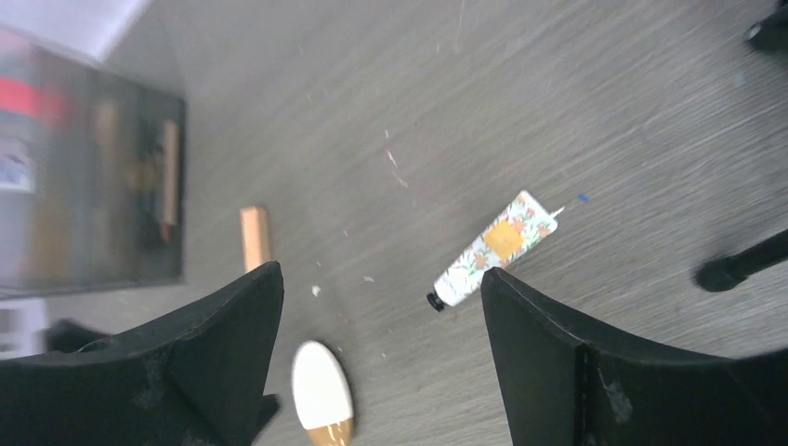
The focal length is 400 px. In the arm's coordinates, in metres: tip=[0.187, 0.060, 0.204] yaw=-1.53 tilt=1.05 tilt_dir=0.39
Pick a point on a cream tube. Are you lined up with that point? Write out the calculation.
Cream tube: at (523, 223)
Where the gripper would land if lowered straight down: (510, 267)
Gap right in the image ≈ 0.013 m
Gap up in the image ≈ 0.033 m
Image right, in the arm's axes = (cos(yaw), sin(yaw)) = (cos(-1.53), sin(-1.53)) = (0.041, -0.999)
Image up, in the arm's axes = (-sin(yaw), cos(yaw)) = (0.999, 0.041)
Move = gap right × image right + gap up × image up = 0.013 × (0.041, -0.999) + 0.033 × (0.999, 0.041) = (0.034, -0.012) m
New position = tip + move = (0.187, 0.060) + (0.034, -0.012) = (0.221, 0.048) m
Distance to move = √(0.034² + (-0.012)²) = 0.036 m
Lined up (within 0.02 m)? 0.036 ≥ 0.02, so no
